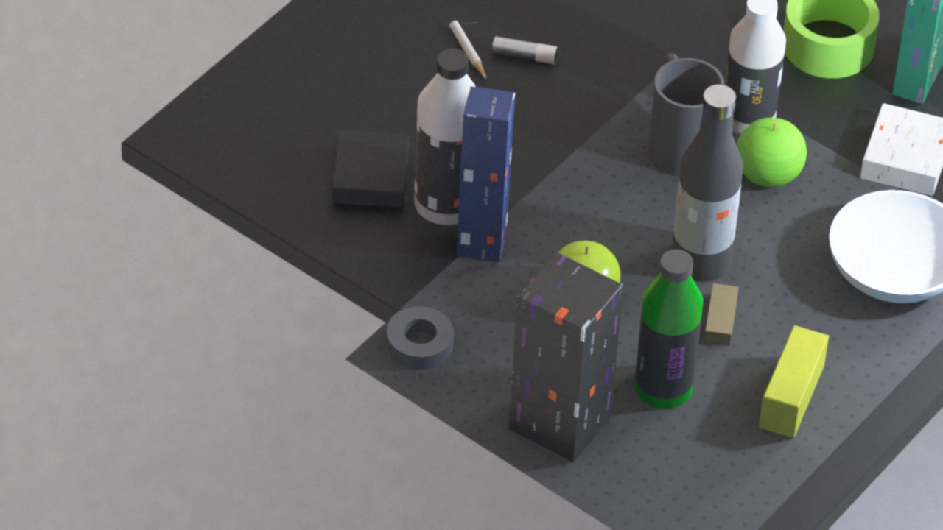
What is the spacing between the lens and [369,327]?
4960 mm

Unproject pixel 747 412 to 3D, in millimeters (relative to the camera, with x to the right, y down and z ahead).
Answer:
(264, 141, 3846)

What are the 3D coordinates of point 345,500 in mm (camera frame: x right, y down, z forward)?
(-149, 280, 4777)

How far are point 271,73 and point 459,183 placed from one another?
28.6 cm

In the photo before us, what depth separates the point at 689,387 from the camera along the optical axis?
383.9cm

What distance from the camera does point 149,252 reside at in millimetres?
5031

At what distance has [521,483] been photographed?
480.3 cm

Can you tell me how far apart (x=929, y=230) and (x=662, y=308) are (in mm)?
376

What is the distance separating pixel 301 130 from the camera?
13.375 ft

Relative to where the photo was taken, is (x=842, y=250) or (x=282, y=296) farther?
(x=282, y=296)

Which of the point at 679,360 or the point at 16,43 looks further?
the point at 16,43

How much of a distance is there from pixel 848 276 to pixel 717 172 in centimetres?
18.0

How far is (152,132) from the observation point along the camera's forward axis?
4068 mm

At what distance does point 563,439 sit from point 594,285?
0.173 metres

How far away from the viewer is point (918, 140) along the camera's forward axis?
405.6cm

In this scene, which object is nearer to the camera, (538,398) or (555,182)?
(538,398)

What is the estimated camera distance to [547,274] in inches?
145.62

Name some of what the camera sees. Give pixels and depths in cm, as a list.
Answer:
- box (905, 150): 404.6 cm
- bottle (669, 334): 376.5 cm
